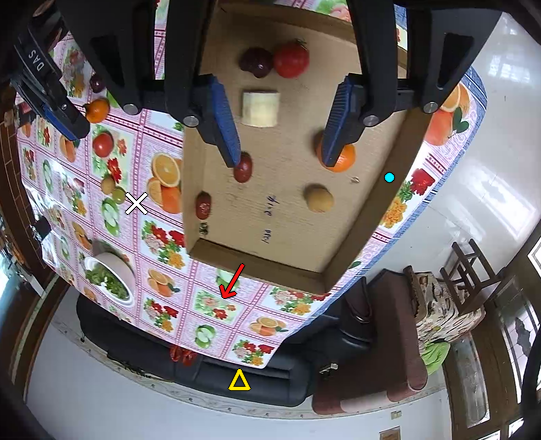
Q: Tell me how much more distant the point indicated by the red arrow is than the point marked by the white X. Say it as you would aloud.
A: four inches
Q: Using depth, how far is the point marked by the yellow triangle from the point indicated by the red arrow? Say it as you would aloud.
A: forty-seven inches
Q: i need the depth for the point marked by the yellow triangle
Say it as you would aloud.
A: forty-five inches
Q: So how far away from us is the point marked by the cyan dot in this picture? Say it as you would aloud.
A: eight inches
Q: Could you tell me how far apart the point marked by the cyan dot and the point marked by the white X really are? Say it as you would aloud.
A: fourteen inches
